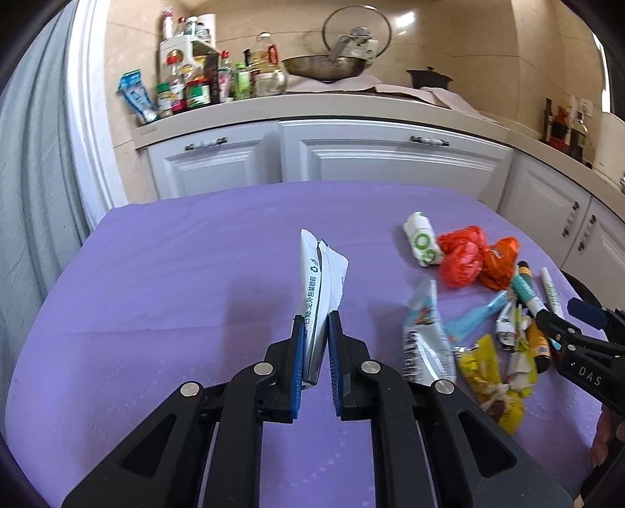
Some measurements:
please estimate depth for the white sachet wrapper at (x=318, y=281)
(Unit: centimetres)
It's roughly 12.9 cm from the lens.
Need depth of the spot at pixel (x=332, y=123) from the camera. (Unit: centimetres)
The spot at pixel (x=332, y=123) sits about 49.9 cm away.
does the spot at pixel (x=217, y=276) sit further than 10 cm away from the lens
True or false?
True
Measure how far the white sachet wrapper at (x=318, y=281) and the spot at pixel (x=457, y=160) are from each other. (Unit: centimetres)
approx 69.1 cm
camera to the spot at pixel (x=347, y=292) distance pls
(Unit: centimetres)
21.3 cm, roughly.
How far does the camera sit from the spot at pixel (x=209, y=89)? (Unit: centimetres)
Close to 49.3 cm.
How far into the scene is the spot at pixel (x=464, y=346), counting from the camera? (Unit: centimetres)
15.2 cm, roughly.
In terms of distance from the camera, does the spot at pixel (x=457, y=160) exceed the spot at pixel (x=188, y=112)? True or false?
True
